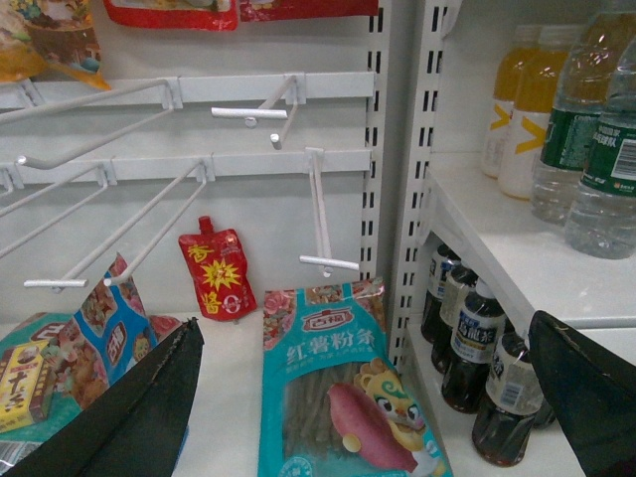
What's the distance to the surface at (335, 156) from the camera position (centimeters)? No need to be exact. 54
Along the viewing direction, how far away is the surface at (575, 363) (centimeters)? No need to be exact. 8
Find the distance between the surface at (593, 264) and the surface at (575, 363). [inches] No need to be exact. 13
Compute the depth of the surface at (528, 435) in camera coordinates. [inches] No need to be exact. 18
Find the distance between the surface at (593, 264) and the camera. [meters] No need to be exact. 0.36
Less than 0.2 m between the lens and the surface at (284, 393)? no
